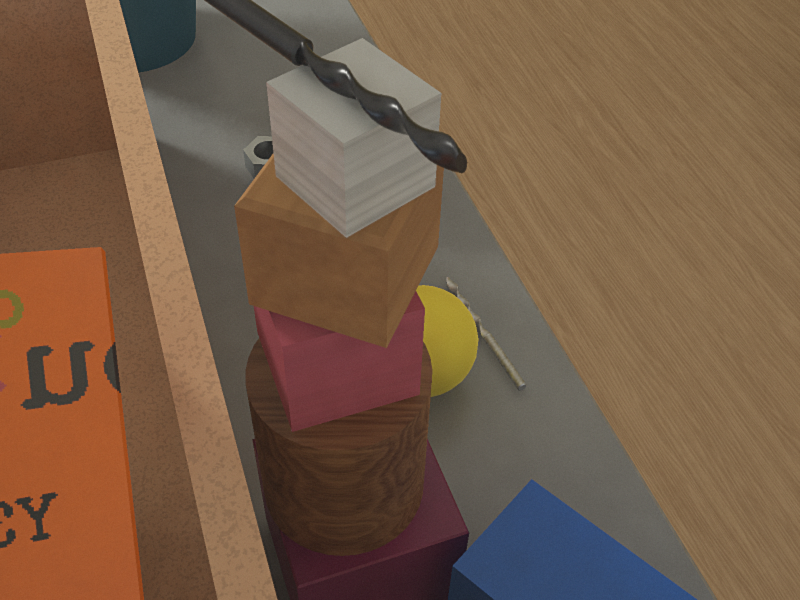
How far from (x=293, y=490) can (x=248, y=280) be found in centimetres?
6.4

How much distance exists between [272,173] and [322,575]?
0.12 meters

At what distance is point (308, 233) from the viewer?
171mm

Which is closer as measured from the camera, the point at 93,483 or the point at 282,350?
the point at 93,483

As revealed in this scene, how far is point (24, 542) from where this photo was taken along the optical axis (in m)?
0.16

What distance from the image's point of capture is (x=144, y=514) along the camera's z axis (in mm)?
305

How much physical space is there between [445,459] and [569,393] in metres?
0.06

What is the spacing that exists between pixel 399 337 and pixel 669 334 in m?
1.16

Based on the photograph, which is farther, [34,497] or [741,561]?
[741,561]

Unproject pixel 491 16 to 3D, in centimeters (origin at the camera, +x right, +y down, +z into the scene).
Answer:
(17.7, -55.0, 182.1)

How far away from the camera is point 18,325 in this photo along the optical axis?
0.17 meters

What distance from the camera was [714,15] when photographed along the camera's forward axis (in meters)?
1.84

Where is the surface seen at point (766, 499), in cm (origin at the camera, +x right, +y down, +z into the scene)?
(44.3, 24.1, 113.4)

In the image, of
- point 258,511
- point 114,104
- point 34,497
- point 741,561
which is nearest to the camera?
point 34,497

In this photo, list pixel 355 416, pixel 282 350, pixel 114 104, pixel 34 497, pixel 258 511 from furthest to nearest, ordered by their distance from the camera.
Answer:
1. pixel 258 511
2. pixel 114 104
3. pixel 355 416
4. pixel 282 350
5. pixel 34 497

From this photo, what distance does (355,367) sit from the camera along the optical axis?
0.20 m

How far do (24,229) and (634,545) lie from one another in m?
0.27

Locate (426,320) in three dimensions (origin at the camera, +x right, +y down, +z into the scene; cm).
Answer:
(0.9, 0.7, 31.5)

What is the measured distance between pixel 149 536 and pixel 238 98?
9.20 inches

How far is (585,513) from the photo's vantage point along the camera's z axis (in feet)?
1.02

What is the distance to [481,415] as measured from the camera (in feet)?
1.11

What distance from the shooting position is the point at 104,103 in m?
0.41
